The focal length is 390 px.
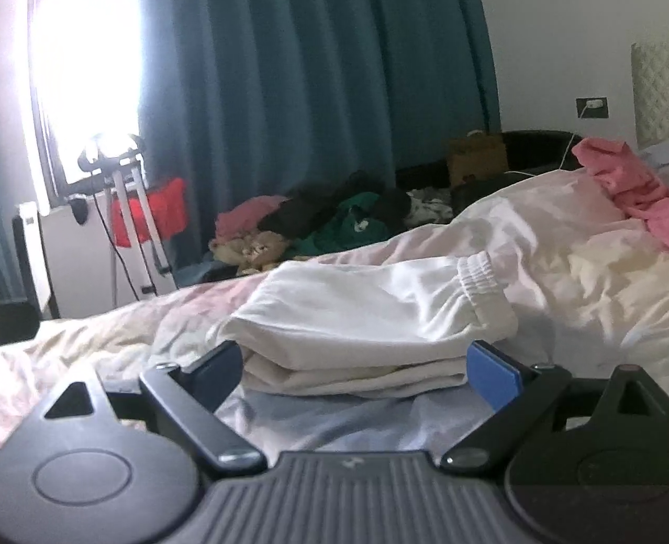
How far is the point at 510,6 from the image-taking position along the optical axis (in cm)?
144.1

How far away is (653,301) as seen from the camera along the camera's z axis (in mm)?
406

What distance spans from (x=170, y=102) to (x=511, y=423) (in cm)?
175.7

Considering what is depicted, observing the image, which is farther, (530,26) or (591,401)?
(530,26)

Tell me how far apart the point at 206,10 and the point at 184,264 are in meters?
1.119

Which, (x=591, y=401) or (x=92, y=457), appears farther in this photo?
(x=591, y=401)

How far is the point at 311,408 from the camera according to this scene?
1.308 ft

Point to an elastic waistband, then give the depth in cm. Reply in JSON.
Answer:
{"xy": [482, 288], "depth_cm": 38.7}

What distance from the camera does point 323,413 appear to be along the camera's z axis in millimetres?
385

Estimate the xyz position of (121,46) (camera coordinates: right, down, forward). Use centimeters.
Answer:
(-104.7, -106.5, 143.9)

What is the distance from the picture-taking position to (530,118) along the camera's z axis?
165.5cm

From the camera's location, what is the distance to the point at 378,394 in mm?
392

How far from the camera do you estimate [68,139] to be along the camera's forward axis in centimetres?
154.6

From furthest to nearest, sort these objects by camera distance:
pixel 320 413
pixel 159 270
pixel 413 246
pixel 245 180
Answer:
pixel 245 180, pixel 159 270, pixel 413 246, pixel 320 413

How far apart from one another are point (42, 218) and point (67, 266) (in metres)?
0.279

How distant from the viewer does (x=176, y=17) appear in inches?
52.65

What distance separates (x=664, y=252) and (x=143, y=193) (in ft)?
4.882

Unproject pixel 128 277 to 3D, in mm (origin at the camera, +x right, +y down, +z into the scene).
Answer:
(-734, 26, 1253)
